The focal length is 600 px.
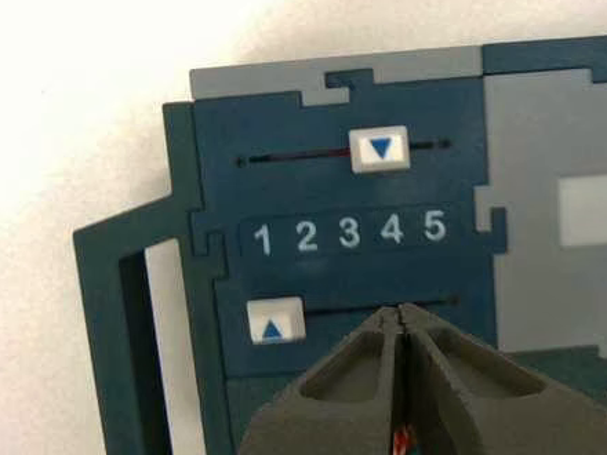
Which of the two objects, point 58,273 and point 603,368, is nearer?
point 603,368

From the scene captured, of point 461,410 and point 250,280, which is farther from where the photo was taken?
point 250,280

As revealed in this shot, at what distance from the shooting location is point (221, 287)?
0.214 metres

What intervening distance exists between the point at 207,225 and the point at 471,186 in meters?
0.092

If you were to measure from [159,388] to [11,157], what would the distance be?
0.144 m

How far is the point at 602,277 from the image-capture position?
0.669ft

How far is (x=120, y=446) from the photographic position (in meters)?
0.226

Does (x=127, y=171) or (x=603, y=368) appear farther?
(x=127, y=171)

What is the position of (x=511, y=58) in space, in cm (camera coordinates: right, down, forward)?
(7.0, -5.7, 19.6)

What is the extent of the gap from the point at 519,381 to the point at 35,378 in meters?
0.288

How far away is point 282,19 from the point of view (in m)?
0.283

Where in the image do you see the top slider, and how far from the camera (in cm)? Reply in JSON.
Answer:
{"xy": [381, 150], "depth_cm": 19.5}

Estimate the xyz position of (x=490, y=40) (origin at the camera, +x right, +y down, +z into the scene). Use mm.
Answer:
(89, -89, 277)

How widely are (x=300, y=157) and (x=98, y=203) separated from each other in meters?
0.138

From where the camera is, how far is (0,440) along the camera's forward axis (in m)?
0.324

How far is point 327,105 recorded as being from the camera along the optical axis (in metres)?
0.203

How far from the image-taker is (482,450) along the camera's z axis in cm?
7.3

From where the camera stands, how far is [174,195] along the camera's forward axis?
0.211 meters
